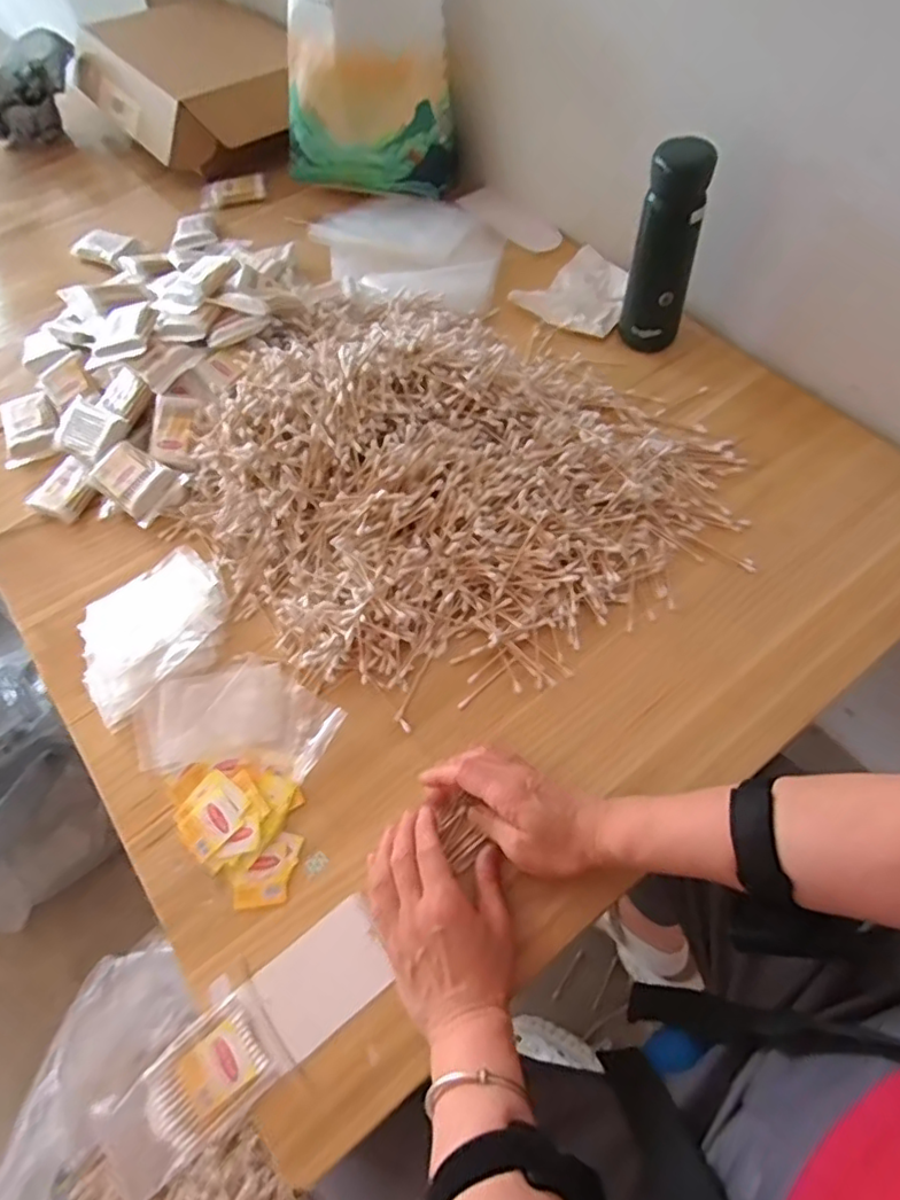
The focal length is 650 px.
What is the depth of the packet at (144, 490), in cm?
64.7
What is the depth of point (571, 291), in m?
0.739
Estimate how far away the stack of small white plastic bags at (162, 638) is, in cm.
58.2
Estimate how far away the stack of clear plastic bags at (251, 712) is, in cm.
54.0
